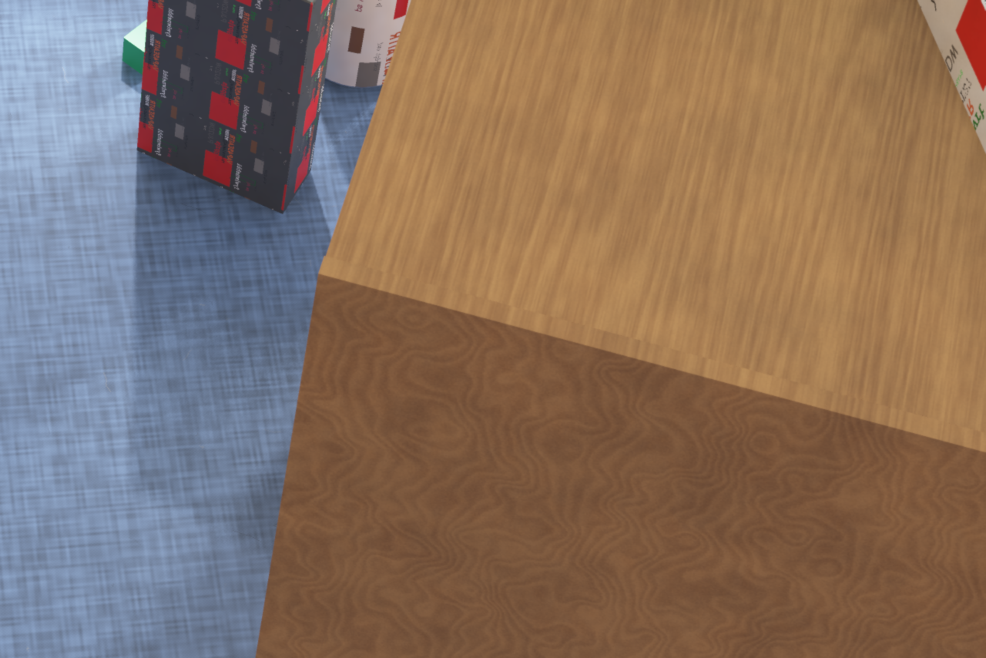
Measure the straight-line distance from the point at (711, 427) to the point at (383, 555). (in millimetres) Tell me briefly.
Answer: Measured in 3D, the distance from the point at (711, 427) to the point at (383, 555) is 179 mm.
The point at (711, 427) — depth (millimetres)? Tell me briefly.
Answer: Looking through the camera, the point at (711, 427) is about 1041 mm away.
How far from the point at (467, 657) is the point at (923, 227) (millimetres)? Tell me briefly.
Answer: The Euclidean distance from the point at (923, 227) to the point at (467, 657) measures 279 mm.
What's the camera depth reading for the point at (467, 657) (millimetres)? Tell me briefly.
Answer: The point at (467, 657) sits 1201 mm from the camera.
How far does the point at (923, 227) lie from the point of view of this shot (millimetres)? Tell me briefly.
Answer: The point at (923, 227) is at a depth of 1079 mm.
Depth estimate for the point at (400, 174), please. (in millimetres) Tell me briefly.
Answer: In this image, the depth of the point at (400, 174) is roughly 1055 mm.
